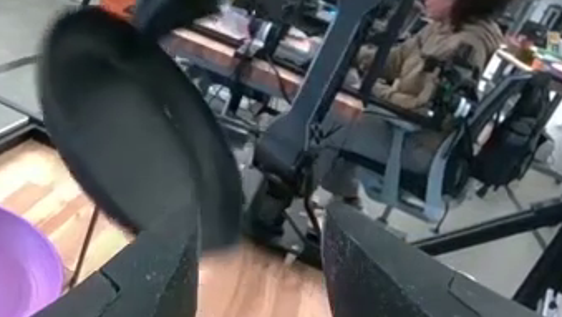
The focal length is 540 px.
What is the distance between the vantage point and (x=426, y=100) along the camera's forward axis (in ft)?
6.073

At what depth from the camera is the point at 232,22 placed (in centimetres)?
207.7

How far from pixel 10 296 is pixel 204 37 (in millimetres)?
1442

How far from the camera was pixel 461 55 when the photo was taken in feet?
5.984

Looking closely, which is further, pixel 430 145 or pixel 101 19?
pixel 430 145

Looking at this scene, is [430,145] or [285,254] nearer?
[285,254]

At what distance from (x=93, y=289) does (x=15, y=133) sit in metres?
0.756

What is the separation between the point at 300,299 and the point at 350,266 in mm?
621

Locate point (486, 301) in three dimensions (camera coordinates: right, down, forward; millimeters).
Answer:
(25, 18, 70)

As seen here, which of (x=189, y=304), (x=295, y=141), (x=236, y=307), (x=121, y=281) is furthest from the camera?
(x=295, y=141)

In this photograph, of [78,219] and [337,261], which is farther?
[78,219]

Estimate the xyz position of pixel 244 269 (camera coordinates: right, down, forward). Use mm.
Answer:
(-49, 143, 698)

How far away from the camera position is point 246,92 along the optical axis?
1.801 m

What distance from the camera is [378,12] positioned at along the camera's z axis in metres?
0.657

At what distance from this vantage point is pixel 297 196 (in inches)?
30.02

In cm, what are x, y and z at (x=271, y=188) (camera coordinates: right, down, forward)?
(-1.6, 4.1, 75.7)

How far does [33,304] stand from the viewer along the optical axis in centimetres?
43.7

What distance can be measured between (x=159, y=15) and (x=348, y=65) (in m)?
0.336

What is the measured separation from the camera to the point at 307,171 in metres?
0.725

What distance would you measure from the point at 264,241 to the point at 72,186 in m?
0.274

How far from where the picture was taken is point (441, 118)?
71.41 inches

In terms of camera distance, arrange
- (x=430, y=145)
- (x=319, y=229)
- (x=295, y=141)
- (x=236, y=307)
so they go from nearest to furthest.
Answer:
(x=236, y=307) < (x=295, y=141) < (x=319, y=229) < (x=430, y=145)

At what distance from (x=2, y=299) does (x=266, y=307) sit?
309 millimetres
